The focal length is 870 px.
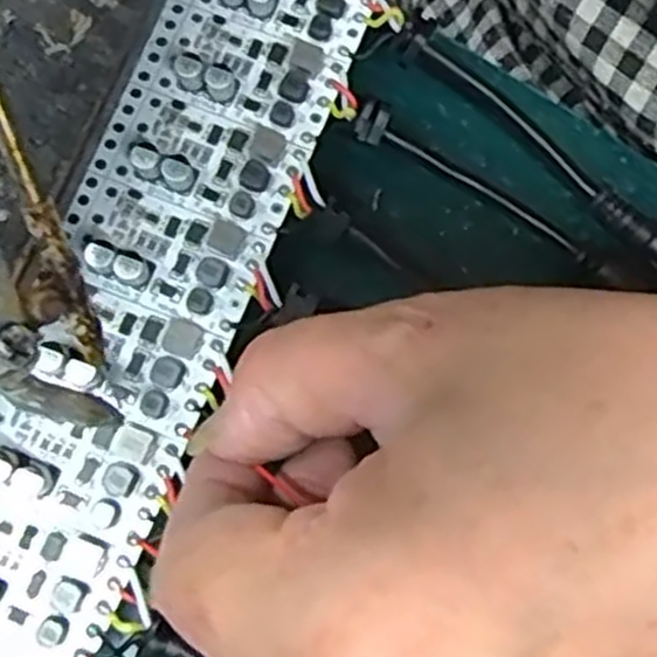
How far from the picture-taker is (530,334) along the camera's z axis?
128 mm

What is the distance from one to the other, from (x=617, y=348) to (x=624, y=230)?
90 mm

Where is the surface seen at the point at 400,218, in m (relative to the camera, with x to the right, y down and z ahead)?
(0.018, -0.027, 0.214)

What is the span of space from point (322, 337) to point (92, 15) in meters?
0.087

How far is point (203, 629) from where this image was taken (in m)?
0.128

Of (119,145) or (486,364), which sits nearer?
(486,364)

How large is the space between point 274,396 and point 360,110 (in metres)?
0.076

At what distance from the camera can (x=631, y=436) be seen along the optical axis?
0.114m

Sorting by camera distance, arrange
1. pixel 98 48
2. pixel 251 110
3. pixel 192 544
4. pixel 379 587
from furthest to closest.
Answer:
pixel 251 110, pixel 98 48, pixel 192 544, pixel 379 587

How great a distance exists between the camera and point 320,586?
0.112 metres

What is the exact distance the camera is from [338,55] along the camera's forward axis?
20.1 centimetres

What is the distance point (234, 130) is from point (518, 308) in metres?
0.091

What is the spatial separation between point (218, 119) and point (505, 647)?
0.133m

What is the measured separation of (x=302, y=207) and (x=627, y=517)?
10.8 centimetres

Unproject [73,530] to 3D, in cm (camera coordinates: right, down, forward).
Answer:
(-5.2, 4.1, 18.1)

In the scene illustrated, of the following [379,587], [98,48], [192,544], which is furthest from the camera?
[98,48]

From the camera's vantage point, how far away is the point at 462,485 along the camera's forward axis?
4.48 inches

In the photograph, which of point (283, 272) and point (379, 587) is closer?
point (379, 587)

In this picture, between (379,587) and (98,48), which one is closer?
(379,587)

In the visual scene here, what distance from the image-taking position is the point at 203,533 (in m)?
0.137

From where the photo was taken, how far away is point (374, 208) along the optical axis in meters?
0.214

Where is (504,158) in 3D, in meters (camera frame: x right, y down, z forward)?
(0.044, -0.043, 0.217)

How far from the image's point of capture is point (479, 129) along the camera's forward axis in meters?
0.218
